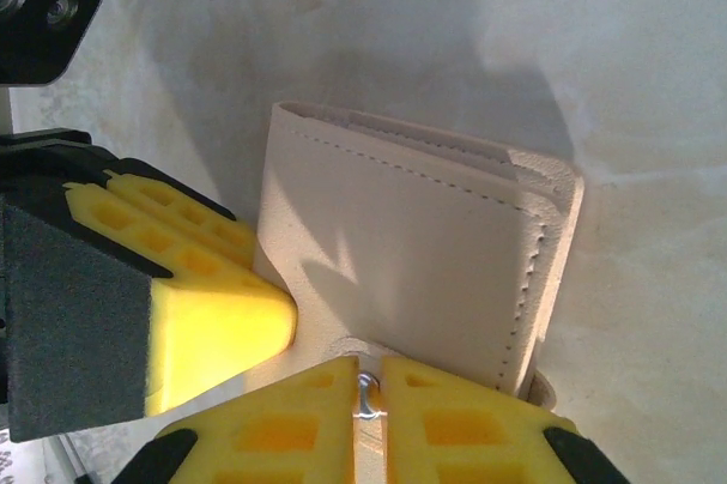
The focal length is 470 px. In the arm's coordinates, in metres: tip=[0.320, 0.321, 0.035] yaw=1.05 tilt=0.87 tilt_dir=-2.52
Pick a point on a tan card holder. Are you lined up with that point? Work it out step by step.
Tan card holder: pixel (417, 241)
Where the gripper would land if lowered vertically: (445, 344)
Gap right in the image ≈ 0.007 m (measured parallel to the ground, though from here the point appears left of the landing spot)
Gap up in the image ≈ 0.027 m
Image right, in the arm's axes = (cos(yaw), sin(yaw)) = (cos(1.05), sin(1.05)) = (0.498, 0.867)
Image up, in the arm's axes = (-sin(yaw), cos(yaw)) = (-0.867, 0.498)
Move = gap right * image right + gap up * image up = 0.007 * (0.498, 0.867) + 0.027 * (-0.867, 0.498) = (-0.020, 0.020) m
Target = tip + move = (0.320, 0.321) + (-0.020, 0.020) = (0.300, 0.341) m
Distance to move = sqrt((-0.020)^2 + 0.020^2) = 0.028 m
Lined up (within 0.02 m)? 0.028 >= 0.02, so no
